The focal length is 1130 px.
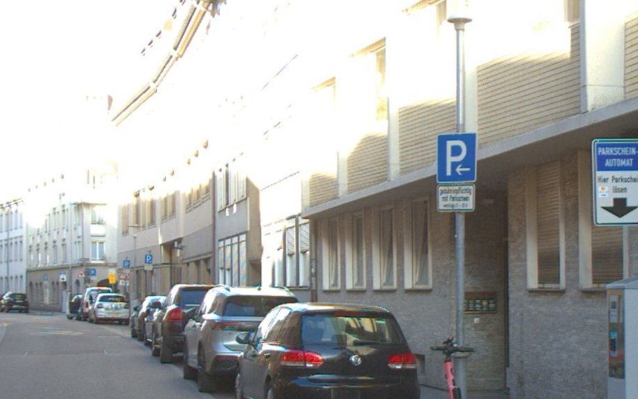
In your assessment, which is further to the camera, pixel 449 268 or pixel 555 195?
pixel 449 268

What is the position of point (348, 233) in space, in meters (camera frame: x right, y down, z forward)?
(0.60, 0.66, 23.20)

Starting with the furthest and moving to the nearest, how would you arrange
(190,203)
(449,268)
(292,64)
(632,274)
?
1. (190,203)
2. (292,64)
3. (449,268)
4. (632,274)

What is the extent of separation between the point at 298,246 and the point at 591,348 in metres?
15.7

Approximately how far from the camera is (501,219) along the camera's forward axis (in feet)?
58.5

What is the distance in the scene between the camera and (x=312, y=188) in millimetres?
25152

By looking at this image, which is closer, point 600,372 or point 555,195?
point 600,372

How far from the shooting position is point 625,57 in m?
11.0

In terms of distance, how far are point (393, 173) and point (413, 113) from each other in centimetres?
99

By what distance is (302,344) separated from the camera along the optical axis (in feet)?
41.2

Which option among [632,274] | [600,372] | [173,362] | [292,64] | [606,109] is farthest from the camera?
[292,64]

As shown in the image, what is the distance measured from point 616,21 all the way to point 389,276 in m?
10.9

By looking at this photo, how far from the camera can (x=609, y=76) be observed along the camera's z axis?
10774 millimetres

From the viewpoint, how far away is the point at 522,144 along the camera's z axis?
1285 cm

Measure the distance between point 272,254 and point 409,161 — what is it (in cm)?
1404

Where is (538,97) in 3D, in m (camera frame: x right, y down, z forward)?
(2.59, -1.14, 13.30)

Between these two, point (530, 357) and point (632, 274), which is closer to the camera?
point (632, 274)

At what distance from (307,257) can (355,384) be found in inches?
593

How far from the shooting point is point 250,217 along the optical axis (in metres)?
34.9

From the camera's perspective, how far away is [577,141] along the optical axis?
39.4ft

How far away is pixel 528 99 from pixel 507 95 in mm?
548

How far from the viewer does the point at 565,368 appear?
13361 mm

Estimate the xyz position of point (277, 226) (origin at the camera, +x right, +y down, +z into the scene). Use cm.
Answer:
(-111, 70, 3069)
